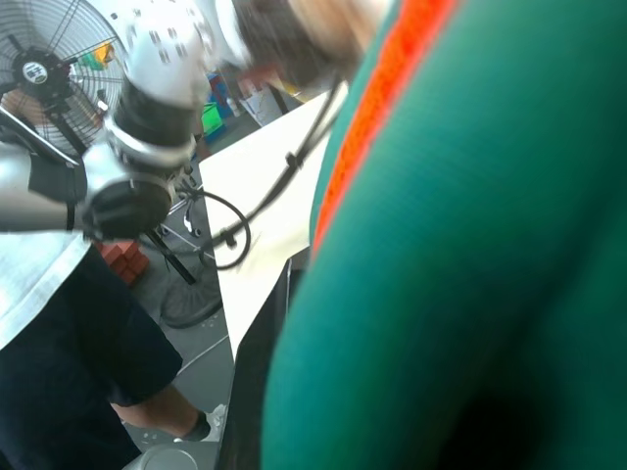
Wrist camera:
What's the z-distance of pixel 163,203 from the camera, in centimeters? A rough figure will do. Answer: About 29 cm
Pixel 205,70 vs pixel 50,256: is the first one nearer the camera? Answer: Yes
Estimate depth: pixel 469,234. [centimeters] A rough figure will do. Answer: About 5 cm
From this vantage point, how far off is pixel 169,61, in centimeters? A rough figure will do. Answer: About 23 cm
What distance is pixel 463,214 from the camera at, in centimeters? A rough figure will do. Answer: About 5 cm
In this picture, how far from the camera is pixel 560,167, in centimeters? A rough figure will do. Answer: About 5 cm
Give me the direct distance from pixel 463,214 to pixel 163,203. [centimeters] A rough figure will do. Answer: About 28 cm
